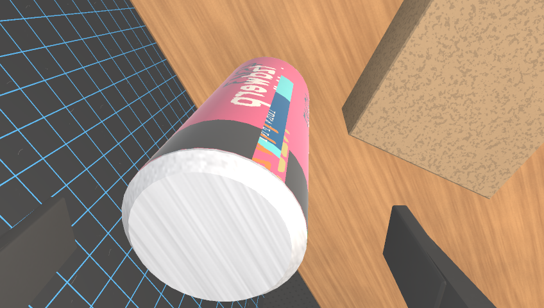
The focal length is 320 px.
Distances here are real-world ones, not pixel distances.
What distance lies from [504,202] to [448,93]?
12.1 cm

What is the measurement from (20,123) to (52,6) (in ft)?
0.93

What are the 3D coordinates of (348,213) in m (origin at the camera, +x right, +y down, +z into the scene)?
(0.057, 0.045, 0.240)

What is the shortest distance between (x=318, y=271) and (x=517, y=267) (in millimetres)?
150

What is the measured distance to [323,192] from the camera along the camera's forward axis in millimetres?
234

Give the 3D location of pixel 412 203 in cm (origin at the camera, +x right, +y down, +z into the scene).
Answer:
(10.0, 3.5, 23.0)

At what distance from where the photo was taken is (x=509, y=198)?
0.723 feet

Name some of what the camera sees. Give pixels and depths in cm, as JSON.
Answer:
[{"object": "box", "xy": [456, 89], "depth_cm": 15.0}, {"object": "can", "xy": [228, 189], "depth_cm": 7.9}]

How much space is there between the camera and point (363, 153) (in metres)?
0.22

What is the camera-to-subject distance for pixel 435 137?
16.1cm

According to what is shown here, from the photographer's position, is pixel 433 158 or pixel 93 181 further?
pixel 93 181

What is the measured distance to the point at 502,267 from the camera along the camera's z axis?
0.811 feet

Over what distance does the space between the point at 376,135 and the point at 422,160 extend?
0.03m

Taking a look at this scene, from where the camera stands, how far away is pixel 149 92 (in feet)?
2.66

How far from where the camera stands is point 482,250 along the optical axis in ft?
0.79

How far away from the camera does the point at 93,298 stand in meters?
0.48

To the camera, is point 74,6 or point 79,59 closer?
point 79,59

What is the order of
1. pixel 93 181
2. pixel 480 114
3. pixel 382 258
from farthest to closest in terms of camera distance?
pixel 93 181 > pixel 382 258 > pixel 480 114
